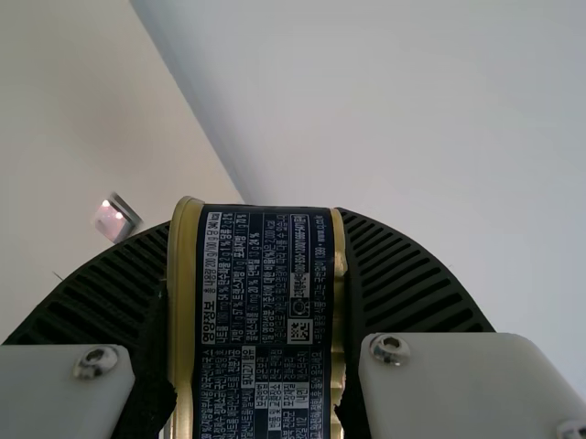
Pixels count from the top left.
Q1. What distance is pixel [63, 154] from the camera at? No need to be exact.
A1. 40 centimetres

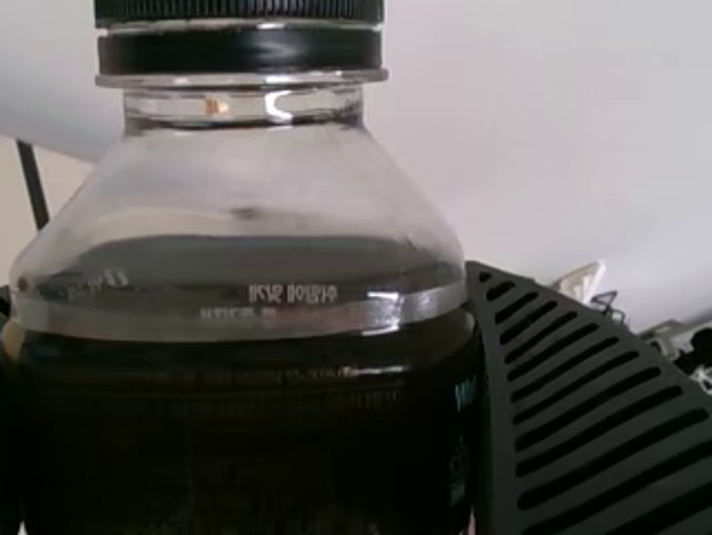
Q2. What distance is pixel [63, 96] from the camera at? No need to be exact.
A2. 76 centimetres

